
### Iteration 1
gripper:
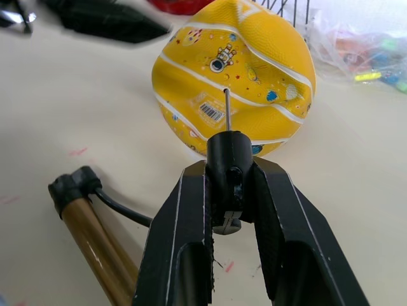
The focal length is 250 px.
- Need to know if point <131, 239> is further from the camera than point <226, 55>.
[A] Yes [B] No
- [B]
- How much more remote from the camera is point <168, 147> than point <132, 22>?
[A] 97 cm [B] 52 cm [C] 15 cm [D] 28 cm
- [C]
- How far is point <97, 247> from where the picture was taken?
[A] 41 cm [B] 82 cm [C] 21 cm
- [C]
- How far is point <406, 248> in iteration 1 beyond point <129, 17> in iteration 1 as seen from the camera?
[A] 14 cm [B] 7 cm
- [B]

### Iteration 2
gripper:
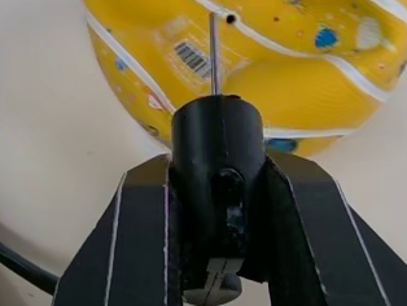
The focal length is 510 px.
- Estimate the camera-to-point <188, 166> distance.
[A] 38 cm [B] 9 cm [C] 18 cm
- [B]
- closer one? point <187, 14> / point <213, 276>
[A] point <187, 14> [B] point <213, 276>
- [B]
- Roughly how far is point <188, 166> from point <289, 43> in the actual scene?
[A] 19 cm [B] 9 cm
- [A]
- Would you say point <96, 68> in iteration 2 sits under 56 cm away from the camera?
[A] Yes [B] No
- [A]

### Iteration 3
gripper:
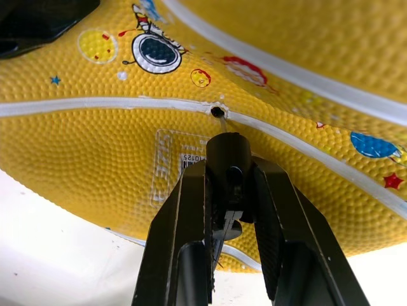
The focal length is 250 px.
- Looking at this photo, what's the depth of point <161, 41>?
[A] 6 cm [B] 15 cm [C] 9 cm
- [C]
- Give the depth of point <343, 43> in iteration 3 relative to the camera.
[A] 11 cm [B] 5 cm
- [B]
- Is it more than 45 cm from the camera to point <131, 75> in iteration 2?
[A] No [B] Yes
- [A]
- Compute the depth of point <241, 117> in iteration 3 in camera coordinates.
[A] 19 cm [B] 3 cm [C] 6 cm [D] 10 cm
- [D]
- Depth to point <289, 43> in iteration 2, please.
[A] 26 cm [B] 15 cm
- [A]
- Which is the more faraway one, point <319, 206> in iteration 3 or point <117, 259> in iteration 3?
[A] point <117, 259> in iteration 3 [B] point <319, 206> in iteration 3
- [A]
